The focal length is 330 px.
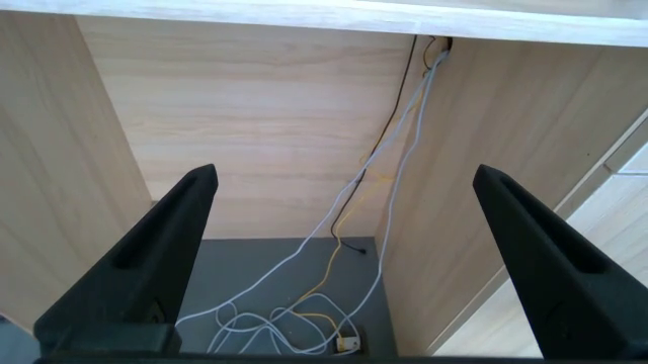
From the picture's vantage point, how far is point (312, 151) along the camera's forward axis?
90.1 cm

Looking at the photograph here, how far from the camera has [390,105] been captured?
0.807 metres

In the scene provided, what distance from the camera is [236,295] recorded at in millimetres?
1035

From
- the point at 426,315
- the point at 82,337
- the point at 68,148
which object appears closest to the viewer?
the point at 82,337

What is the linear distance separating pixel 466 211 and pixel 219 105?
58.5 centimetres

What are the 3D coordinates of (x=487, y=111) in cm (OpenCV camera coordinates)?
(27.6, -14.0, 56.0)

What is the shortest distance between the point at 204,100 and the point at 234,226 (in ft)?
1.560

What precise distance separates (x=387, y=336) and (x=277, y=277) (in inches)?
14.91

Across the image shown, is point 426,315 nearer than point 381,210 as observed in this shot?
Yes

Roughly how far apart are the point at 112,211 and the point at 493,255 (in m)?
0.784

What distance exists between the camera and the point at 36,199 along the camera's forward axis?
1.762ft

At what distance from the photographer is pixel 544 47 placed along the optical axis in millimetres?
443

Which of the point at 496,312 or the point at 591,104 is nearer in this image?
the point at 591,104

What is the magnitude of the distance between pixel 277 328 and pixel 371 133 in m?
0.624

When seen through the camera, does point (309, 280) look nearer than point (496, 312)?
No

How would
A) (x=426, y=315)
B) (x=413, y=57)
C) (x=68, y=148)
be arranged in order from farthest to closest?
1. (x=426, y=315)
2. (x=413, y=57)
3. (x=68, y=148)

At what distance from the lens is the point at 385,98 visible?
79.4 centimetres

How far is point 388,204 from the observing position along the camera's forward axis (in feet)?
3.446

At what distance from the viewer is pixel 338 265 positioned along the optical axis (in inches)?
43.96

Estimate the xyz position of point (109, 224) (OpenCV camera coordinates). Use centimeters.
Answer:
(-47.6, 6.7, 74.2)

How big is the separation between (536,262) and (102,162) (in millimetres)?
818

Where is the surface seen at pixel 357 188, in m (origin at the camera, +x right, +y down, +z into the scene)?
(0.103, -0.016, 1.015)

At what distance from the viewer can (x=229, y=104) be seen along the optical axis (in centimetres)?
77.9
